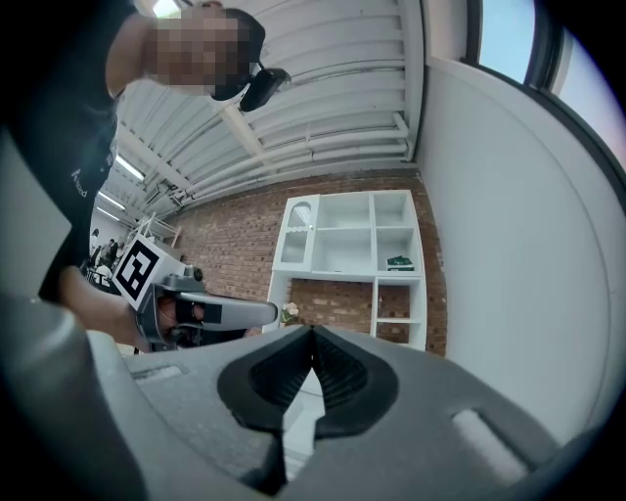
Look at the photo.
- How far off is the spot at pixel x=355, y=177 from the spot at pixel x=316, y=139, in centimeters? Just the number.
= 63.2
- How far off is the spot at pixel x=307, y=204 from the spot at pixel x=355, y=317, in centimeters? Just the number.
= 100.6
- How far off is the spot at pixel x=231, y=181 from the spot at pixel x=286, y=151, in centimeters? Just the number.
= 106.1
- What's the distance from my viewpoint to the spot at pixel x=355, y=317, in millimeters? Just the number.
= 1086
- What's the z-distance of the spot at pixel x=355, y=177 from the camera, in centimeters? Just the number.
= 164.8
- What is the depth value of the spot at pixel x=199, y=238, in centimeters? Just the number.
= 215.4
